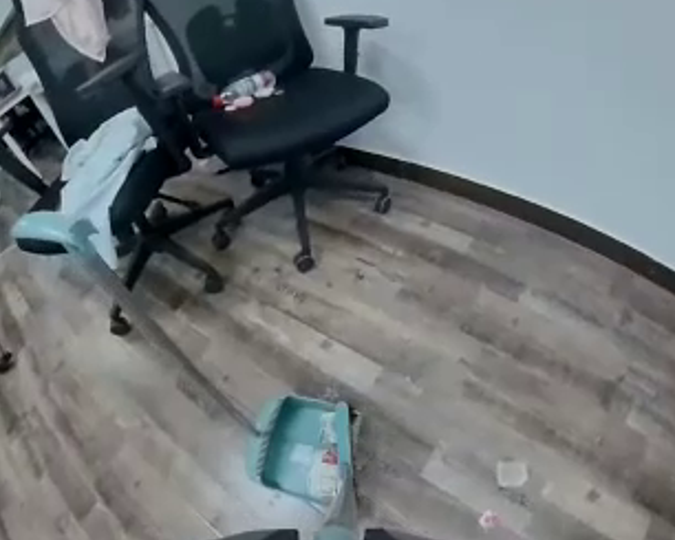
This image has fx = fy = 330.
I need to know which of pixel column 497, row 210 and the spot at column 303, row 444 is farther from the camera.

Between pixel column 497, row 210 and the spot at column 303, row 444, the greater distance from the camera belongs to pixel column 497, row 210.

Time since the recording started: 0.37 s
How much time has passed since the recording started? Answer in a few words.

0.37 s

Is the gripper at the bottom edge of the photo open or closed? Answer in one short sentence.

It can't be told for sure, as only the tips show at the bottom edge.

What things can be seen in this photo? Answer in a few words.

Office chairs, dustpan, bottle, cloth, litter, wood-look floor

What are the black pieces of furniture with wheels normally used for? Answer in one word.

Sitting

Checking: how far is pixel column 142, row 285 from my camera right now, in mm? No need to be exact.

In this image, the depth of pixel column 142, row 285 is roughly 1239 mm.

